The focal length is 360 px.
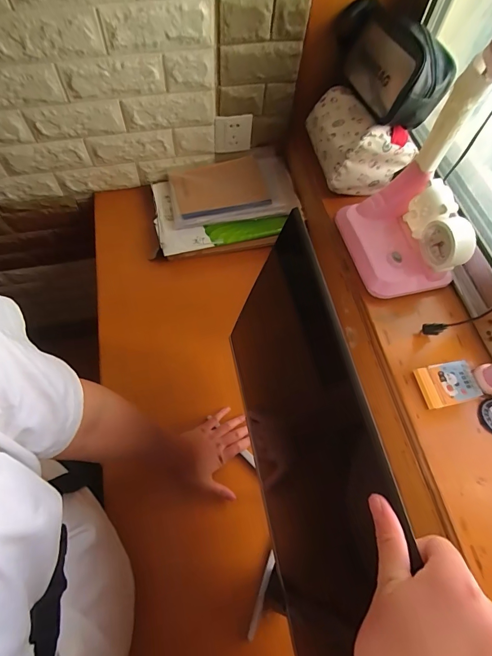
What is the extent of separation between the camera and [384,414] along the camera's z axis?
0.602 m

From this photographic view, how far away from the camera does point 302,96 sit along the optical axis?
778mm

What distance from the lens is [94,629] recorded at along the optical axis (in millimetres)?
355

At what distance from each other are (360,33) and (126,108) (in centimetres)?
47.1

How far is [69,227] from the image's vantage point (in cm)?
97.5

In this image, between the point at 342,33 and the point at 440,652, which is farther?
the point at 342,33

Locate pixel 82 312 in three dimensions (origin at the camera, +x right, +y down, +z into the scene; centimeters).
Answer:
(-59.4, -5.7, 126.0)

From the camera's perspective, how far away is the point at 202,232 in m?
0.801

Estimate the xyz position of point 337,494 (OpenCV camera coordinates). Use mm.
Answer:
(146, 269, 588)

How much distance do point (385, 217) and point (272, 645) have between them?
0.711m

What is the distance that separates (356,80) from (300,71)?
0.410 ft

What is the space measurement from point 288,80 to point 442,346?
2.032 ft

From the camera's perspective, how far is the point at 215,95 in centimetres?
74.1

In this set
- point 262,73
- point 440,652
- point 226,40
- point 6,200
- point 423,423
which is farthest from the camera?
point 6,200

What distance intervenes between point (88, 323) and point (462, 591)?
4.303 ft

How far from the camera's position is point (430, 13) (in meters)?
0.636

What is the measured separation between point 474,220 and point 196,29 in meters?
0.590

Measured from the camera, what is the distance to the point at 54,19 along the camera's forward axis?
57.5cm

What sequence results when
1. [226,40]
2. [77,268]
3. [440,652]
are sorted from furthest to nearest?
1. [77,268]
2. [226,40]
3. [440,652]

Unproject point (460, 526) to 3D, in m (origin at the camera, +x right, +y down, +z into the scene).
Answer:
(0.292, 0.271, 0.508)

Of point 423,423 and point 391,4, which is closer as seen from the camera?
point 423,423

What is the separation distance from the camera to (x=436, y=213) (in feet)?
1.942

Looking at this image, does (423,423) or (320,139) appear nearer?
(423,423)
